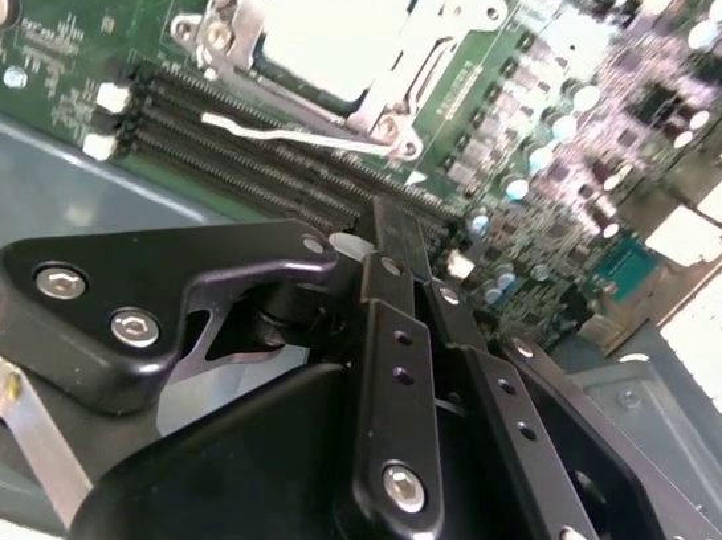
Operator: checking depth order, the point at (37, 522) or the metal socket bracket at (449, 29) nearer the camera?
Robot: point at (37, 522)
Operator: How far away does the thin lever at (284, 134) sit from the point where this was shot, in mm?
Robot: 204
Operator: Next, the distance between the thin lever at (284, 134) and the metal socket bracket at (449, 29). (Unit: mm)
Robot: 72
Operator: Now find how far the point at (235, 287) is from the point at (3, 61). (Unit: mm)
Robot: 169
